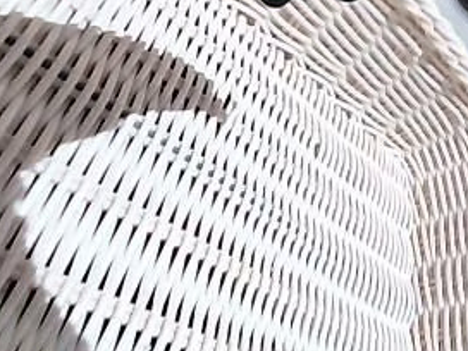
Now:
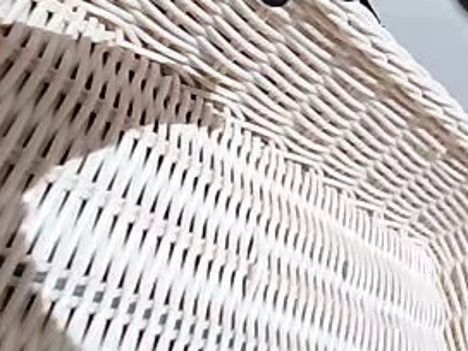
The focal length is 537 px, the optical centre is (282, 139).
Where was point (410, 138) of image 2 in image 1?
[389, 37]
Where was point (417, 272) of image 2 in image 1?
[391, 180]
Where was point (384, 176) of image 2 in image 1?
[363, 77]
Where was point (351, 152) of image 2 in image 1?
[333, 46]
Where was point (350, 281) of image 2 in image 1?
[320, 162]
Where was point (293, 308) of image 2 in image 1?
[262, 166]
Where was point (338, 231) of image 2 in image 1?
[314, 118]
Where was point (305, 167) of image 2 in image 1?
[288, 56]
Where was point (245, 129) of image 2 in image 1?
[233, 7]
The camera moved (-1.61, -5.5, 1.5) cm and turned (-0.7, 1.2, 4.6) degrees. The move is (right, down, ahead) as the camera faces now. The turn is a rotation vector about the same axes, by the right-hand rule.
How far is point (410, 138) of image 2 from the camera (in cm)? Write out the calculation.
In image 1: (389, 37)
Lens distortion: small
With the camera's turn undone = (389, 37) rotated by (0.7, -1.2, -4.6) degrees = (369, 23)
Shift in y = 23 - 138 = -115 px
Pixels from centre = 23 - 139 = -116 px
Depth = (focal length * move down - pixels from centre * move ahead) / shift = (537 * (-5.5) - (-116) * 1.5) / (-115) = (-2953.5 - (-174)) / (-115) = -2779.5 / (-115) = 24.2 cm
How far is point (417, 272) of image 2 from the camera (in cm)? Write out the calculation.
In image 1: (391, 180)
Lens distortion: small
With the camera's turn undone = (391, 180) rotated by (0.7, -1.2, -4.6) degrees = (382, 165)
Shift in y = 165 - 272 = -107 px
Pixels from centre = 165 - 139 = 26 px
Depth = (focal length * move down - pixels from centre * move ahead) / shift = (537 * (-5.5) - 26 * 1.5) / (-107) = (-2953.5 - 39) / (-107) = -2992.5 / (-107) = 28.0 cm
